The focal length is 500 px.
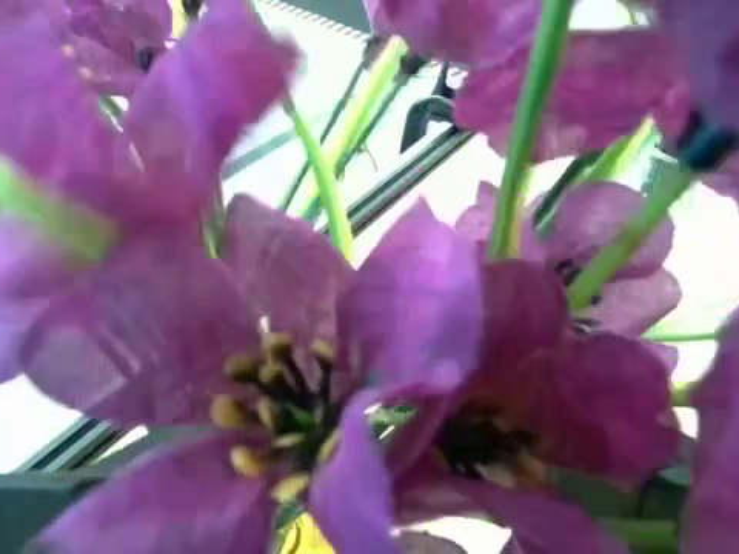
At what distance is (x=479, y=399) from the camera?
8.9 centimetres

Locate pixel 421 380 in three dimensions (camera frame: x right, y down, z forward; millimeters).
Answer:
(7, 15, 73)

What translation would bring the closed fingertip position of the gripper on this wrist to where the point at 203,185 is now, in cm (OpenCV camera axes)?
(-3.6, -3.7, -1.9)

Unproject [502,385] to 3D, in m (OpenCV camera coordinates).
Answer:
(0.023, 0.019, 0.088)

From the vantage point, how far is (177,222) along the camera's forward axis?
0.089 m

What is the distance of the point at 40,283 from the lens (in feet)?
0.286

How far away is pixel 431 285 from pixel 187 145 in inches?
2.02

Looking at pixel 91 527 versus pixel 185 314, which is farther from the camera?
pixel 185 314

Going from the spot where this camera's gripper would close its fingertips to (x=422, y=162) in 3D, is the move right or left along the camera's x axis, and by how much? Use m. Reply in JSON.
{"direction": "right", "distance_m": 0.048}

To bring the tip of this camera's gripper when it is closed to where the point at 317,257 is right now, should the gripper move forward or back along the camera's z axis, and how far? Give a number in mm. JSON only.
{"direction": "back", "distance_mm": 20}

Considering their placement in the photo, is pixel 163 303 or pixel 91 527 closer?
pixel 91 527

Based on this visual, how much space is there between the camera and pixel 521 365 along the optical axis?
87 millimetres

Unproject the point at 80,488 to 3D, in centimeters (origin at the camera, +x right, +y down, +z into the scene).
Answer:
(-2.1, 1.5, 3.4)

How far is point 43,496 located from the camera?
0.110 ft

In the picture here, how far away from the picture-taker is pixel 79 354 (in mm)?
86

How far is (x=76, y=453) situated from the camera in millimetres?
310

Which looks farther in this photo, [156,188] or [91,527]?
[156,188]

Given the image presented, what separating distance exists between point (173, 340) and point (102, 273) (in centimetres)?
1.8

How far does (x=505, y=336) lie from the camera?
0.282 feet

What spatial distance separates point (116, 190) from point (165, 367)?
3.3cm

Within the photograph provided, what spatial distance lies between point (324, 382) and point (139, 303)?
3.6cm

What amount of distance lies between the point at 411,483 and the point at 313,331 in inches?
1.19

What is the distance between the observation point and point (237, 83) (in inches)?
3.65

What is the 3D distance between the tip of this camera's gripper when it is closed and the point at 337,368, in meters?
0.029
